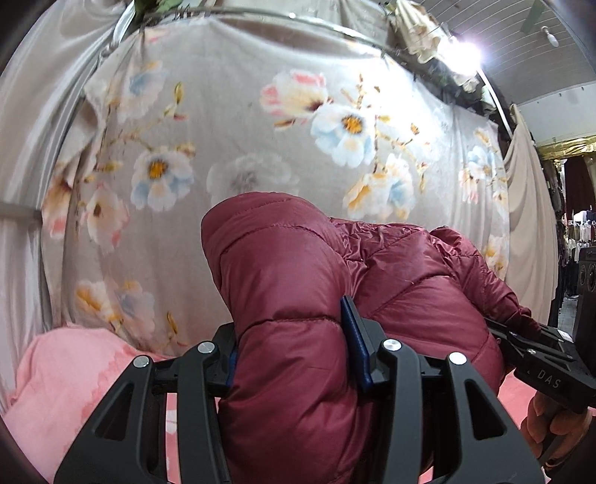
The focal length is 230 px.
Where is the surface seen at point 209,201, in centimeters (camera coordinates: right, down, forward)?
(-20.4, -9.3, 49.5)

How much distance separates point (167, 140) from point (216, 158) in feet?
0.458

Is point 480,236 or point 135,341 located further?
point 480,236

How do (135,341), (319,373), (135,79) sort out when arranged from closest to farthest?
(319,373), (135,79), (135,341)

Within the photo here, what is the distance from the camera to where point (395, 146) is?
25.73 inches

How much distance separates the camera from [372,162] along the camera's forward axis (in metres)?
0.625

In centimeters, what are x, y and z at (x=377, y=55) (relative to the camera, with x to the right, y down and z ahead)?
(29.4, -69.1, 60.0)

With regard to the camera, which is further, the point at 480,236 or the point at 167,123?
the point at 480,236

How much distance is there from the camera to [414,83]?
0.695m

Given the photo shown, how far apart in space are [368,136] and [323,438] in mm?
702

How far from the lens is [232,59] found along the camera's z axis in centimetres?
46.1

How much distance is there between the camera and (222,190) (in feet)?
1.638

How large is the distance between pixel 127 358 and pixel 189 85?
0.756 meters

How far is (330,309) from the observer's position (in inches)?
3.46

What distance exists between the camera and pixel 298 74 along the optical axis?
1.688 ft

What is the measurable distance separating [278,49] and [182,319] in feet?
2.646

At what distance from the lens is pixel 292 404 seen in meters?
0.055

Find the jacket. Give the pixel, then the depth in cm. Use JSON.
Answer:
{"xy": [298, 283], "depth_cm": 8.9}

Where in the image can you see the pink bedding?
[75,372]
